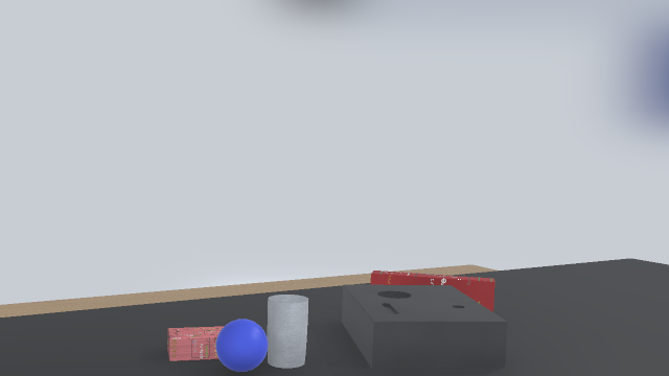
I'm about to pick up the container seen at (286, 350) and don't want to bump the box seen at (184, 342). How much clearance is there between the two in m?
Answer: 0.04
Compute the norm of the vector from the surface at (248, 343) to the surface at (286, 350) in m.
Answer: 0.06
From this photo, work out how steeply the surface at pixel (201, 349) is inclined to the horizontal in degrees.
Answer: 90
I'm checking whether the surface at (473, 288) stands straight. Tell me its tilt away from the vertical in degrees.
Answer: 0
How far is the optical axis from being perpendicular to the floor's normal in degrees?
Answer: 4
